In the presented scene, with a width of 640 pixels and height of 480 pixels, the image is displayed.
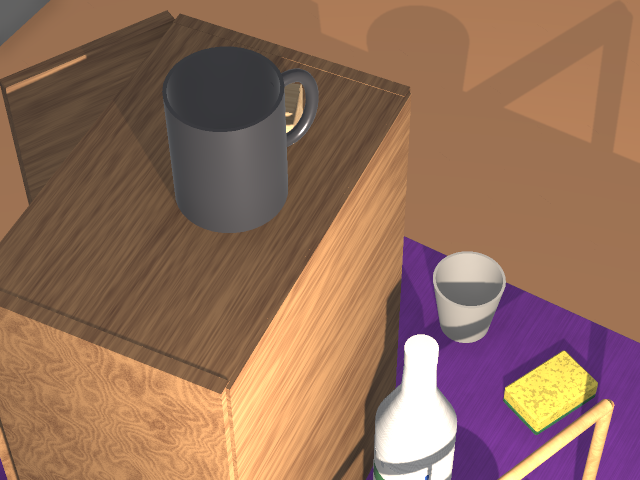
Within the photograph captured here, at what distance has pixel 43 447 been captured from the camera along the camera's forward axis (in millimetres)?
1222

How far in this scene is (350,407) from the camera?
4.540 feet

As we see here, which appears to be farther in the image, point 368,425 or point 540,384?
point 540,384

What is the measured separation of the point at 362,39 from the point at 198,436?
1.872 meters

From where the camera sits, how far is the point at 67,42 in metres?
2.877

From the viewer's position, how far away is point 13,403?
1187 millimetres

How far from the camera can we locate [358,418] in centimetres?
143.0

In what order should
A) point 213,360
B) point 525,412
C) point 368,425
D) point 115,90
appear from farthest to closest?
point 525,412 → point 368,425 → point 115,90 → point 213,360

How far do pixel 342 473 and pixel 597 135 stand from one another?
141.3 centimetres

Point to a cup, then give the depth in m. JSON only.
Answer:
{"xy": [467, 288], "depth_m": 1.683}

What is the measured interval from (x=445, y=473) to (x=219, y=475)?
1.149 feet

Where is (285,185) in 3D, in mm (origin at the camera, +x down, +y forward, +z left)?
(-41, 1129, 26)

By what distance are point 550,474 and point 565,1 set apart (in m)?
1.575

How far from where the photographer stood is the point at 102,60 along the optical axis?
126.3 cm

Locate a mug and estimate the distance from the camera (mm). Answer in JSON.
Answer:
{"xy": [237, 159], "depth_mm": 1061}

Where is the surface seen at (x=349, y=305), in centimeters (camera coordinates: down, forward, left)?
(5.5, 125.7, -2.5)

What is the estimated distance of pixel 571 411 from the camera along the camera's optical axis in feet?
5.264

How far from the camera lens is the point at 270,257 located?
3.630 ft

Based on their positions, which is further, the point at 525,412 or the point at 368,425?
the point at 525,412
